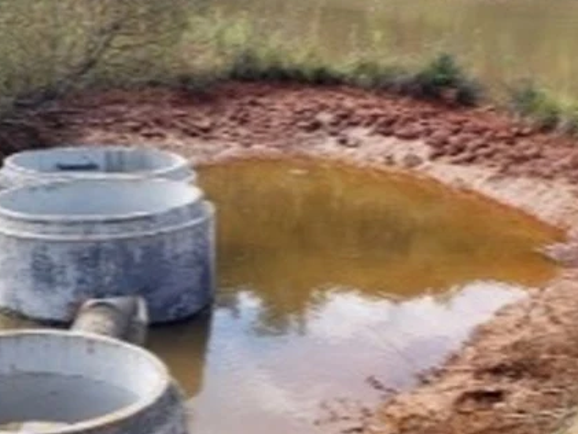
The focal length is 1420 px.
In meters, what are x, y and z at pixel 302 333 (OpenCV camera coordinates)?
(0.12, 1.00, 12.32)

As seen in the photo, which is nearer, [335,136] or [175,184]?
[175,184]

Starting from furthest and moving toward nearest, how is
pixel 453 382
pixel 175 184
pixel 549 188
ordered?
pixel 549 188
pixel 175 184
pixel 453 382

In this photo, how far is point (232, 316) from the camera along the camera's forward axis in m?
12.7

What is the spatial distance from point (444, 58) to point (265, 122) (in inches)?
106

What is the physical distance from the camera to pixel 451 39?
2656 cm

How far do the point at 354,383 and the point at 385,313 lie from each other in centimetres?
201

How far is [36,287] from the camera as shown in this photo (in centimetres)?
1149

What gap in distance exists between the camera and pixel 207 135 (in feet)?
62.5

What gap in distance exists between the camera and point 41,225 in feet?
37.7

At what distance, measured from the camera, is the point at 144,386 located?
7891 mm

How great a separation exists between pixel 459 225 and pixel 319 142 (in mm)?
3603

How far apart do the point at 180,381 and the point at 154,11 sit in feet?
27.2

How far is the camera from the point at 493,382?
1023 cm

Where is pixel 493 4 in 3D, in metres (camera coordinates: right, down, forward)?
(4.43, -4.63, 32.34)

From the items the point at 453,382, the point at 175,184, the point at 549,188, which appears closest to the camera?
the point at 453,382

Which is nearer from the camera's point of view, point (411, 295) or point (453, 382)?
point (453, 382)

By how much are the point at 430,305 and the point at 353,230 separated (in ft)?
8.68

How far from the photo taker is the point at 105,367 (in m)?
8.33

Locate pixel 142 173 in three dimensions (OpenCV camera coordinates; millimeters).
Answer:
(-1417, -420, 13699)

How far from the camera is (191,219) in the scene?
11942 mm

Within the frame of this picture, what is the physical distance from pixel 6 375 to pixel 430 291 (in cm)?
613
